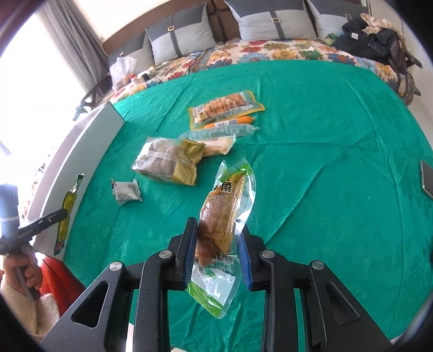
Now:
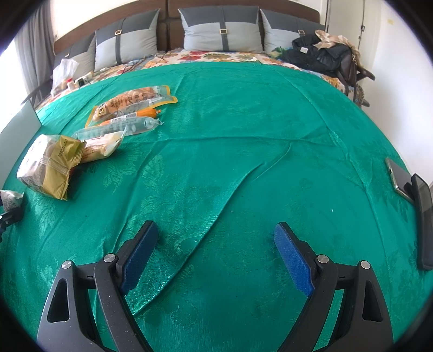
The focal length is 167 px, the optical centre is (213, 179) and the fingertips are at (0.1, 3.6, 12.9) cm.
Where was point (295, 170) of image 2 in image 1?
[348, 169]
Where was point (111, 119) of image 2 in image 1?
[214, 123]
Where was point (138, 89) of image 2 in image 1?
[229, 96]
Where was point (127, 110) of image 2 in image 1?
[225, 115]
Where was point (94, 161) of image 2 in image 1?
[209, 156]
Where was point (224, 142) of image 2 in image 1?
[304, 146]
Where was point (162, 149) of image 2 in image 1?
[263, 150]
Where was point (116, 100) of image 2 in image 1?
[214, 106]
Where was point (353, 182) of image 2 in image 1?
[387, 179]
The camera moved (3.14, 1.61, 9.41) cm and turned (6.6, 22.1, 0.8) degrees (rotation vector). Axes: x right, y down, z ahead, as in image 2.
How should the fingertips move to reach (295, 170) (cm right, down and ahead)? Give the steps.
Same point in image 1: (348, 169)
Lens distortion: too large to triangulate
Estimated depth: about 15.2 cm
Right of the camera: about 8.2 cm
Down from the camera: about -0.9 cm
From the fingertips = (right, down, depth) - fingertips = (8.2, -0.9, 15.2) - (0.1, 3.6, 12.9) = (8.1, -4.5, 2.3) cm
Between the fingers? no
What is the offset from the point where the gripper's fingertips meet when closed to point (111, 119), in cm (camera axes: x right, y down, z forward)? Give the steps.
Same point in image 1: (214, 123)
Lens distortion: too large to triangulate
Estimated depth: about 19.4 cm
Right of the camera: about -14.5 cm
Down from the camera: about -8.4 cm
From the fingertips = (right, down, depth) - fingertips = (-14.5, -8.4, 19.4) - (0.1, 3.6, 12.9) = (-14.6, -12.0, 6.5) cm
Between the fingers? no
